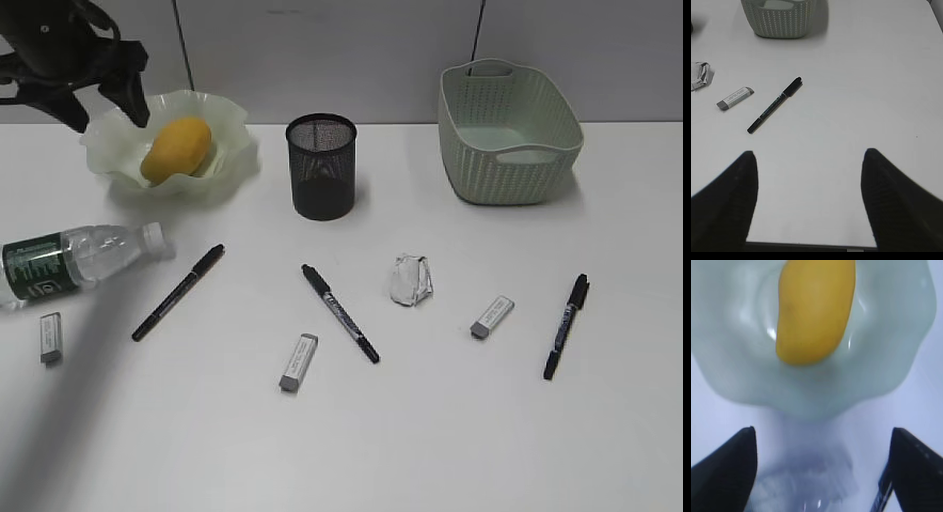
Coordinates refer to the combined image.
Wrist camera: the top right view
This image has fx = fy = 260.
What depth would a depth sensor at the camera report for the surface at (929, 148)? Round it. roughly 0.39 meters
Checking: how far is the green basket at (782, 18) from my camera right now? Round it. roughly 0.48 meters
how far behind the surface at (818, 209), depth-wise, is the surface at (882, 13)? Round it. roughly 0.26 meters
What depth does the camera see the surface at (942, 14) at? Round it. roughly 0.60 meters
From where the camera is, is the surface at (840, 12) the more distant one compared to the surface at (803, 73)? (yes/no) yes
Estimate depth: the surface at (866, 43). Round it. roughly 0.53 meters
distance from the surface at (942, 14) to the green basket at (782, 18)? Round it. roughly 0.38 meters
